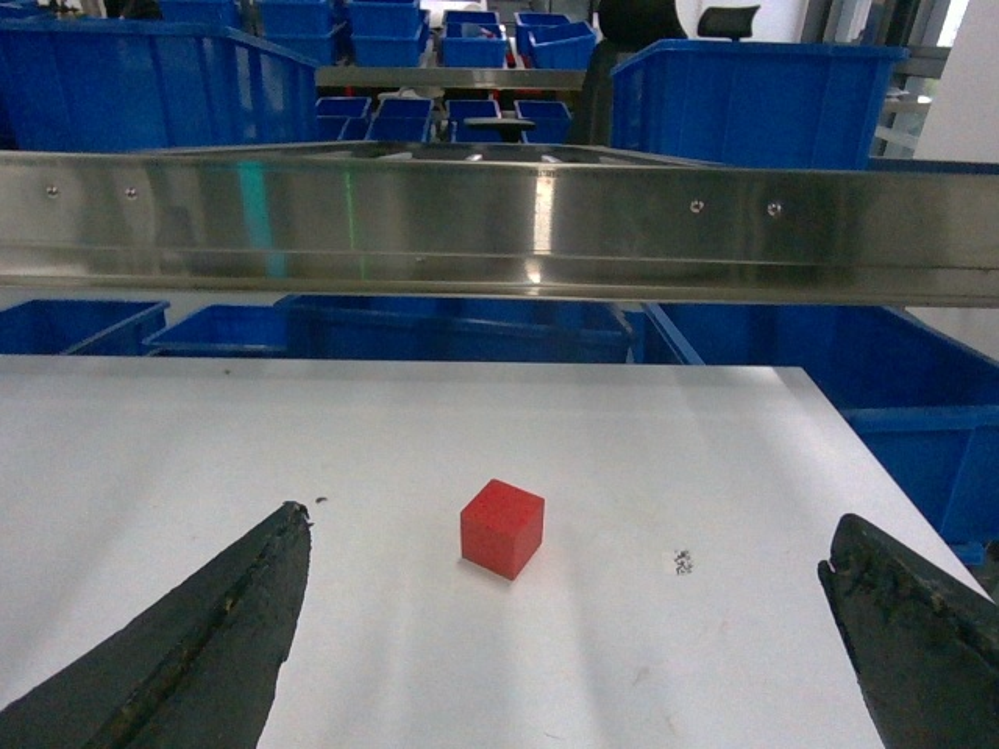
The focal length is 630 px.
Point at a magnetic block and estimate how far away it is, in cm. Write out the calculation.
Position in the image: (503, 529)
Edges: (483, 567), (519, 487)
Size in pixels = sqrt((519 - 483)^2 + (567 - 487)^2) = 88 px
Real size ≈ 4.8 cm
Distance from the camera = focal length * real size / size in pixels = 630 * 4.8 / 88 = 34.4 cm
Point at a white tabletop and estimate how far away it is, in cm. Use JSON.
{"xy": [392, 453], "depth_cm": 44.2}
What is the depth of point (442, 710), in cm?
27.8
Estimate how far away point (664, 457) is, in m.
0.45
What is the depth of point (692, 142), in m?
0.91
